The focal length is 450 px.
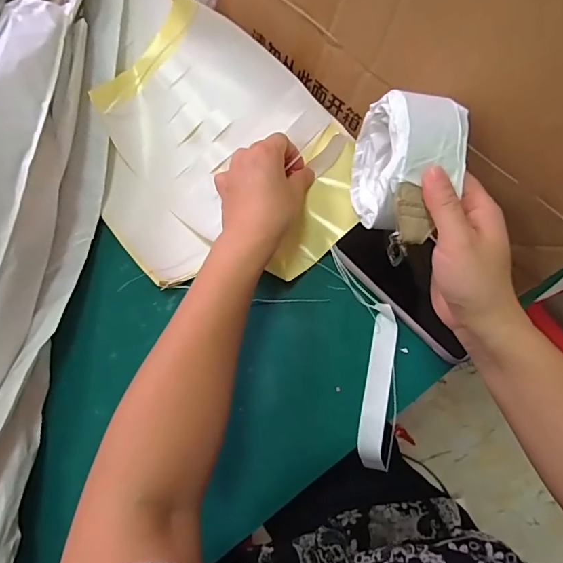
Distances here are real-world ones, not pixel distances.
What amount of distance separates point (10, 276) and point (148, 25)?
0.926ft

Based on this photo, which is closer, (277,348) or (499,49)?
(499,49)

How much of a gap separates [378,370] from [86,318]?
0.918 ft

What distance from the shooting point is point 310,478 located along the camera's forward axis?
1.301ft

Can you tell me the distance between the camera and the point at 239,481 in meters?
0.385

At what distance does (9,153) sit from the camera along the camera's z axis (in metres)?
0.370

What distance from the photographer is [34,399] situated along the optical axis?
398 mm

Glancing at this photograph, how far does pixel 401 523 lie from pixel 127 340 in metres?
0.330

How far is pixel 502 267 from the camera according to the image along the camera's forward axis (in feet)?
0.975

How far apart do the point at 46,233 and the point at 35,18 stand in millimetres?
191

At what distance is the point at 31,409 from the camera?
39.3cm

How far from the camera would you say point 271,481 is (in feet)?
1.282

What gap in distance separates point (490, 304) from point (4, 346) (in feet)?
1.262

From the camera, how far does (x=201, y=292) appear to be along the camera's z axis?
0.327 m

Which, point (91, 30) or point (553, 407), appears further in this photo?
point (91, 30)

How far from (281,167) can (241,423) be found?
229 mm

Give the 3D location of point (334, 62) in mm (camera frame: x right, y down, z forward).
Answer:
(48, -197, 407)

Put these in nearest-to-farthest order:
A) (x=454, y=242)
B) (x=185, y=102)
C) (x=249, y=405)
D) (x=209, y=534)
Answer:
(x=454, y=242) → (x=209, y=534) → (x=249, y=405) → (x=185, y=102)

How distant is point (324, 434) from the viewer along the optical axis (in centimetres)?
40.5

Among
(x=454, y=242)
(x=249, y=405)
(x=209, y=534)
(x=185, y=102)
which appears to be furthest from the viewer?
(x=185, y=102)

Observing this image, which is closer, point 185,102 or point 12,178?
point 12,178

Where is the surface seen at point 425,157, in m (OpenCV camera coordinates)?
(0.095, -0.082, 0.300)

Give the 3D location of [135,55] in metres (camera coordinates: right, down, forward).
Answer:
(-0.150, -0.231, 0.460)
